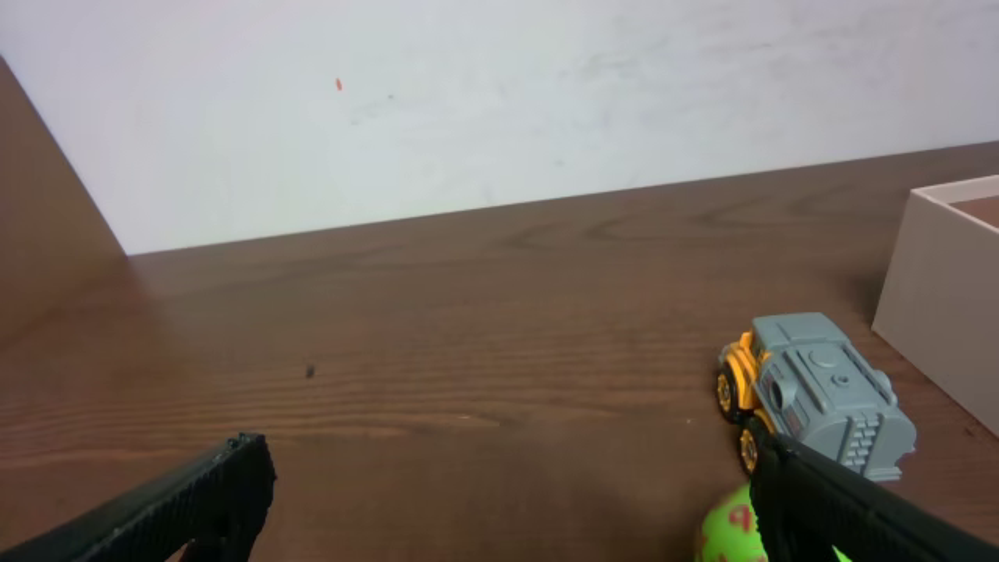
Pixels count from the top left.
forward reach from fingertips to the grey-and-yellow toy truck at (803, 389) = 0.112 meters.
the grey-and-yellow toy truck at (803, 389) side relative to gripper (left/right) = Right.
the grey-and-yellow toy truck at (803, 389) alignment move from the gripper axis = 0.136 meters right / 0.071 meters down.
